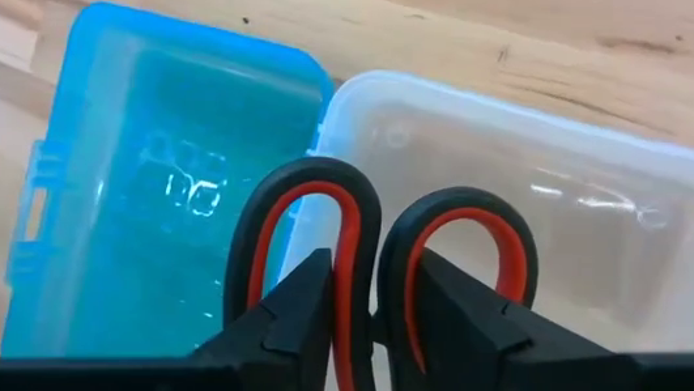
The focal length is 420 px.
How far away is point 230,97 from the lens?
0.640ft

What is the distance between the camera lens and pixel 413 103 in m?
0.177

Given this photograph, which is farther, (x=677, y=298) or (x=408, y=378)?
(x=677, y=298)

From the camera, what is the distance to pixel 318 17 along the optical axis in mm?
190

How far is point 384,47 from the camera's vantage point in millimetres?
181

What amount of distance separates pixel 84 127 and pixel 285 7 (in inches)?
4.75

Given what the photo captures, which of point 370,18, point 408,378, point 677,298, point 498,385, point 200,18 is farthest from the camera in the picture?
point 200,18

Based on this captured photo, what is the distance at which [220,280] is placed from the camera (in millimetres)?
200

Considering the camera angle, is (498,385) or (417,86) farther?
(417,86)

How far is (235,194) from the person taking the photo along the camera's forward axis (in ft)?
0.643

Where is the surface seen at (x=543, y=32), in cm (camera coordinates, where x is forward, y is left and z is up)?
(16.1, -7.4, 6.2)

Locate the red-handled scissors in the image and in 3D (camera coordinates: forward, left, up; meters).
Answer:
(387,272), at (0.099, -0.009, -0.018)

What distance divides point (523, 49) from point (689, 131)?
6.3 cm

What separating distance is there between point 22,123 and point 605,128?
1.011 ft

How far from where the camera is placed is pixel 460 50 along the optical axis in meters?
0.171

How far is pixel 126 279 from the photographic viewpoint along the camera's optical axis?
0.219 meters

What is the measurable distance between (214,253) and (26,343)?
137 mm

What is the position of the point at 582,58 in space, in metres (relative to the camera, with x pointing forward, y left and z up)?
(0.157, -0.086, 0.050)
